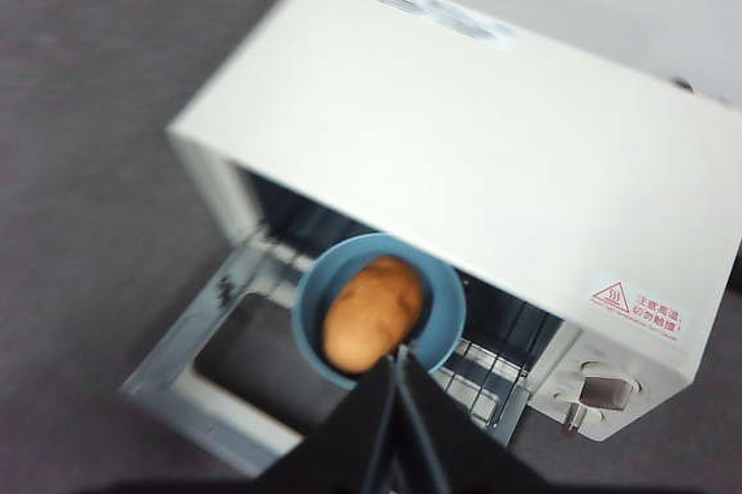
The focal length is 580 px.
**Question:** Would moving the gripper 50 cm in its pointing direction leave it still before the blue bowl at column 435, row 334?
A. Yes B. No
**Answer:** B

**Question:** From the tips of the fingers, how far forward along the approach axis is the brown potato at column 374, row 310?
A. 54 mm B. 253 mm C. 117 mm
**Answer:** B

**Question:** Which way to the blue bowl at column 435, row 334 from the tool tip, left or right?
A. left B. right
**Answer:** B

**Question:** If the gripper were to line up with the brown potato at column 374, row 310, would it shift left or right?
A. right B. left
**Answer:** B

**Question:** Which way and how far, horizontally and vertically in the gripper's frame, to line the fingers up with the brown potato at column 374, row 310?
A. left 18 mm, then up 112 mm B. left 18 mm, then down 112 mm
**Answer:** B

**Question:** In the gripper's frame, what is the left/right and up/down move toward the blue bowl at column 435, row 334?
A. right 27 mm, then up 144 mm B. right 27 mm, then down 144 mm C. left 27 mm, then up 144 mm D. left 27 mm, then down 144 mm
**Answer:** B

